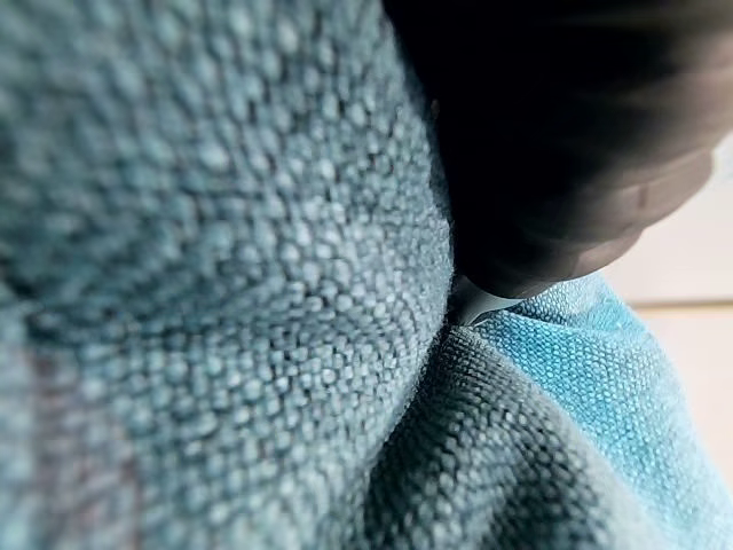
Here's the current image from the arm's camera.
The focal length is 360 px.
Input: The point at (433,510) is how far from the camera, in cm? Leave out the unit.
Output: 6.3
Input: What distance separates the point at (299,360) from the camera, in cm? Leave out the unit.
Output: 6.1
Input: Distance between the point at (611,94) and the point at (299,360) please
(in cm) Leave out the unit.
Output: 5.9
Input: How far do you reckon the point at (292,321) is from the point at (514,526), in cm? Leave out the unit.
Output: 5.4
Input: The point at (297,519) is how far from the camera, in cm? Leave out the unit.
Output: 5.8
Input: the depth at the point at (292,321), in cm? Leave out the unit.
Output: 5.8
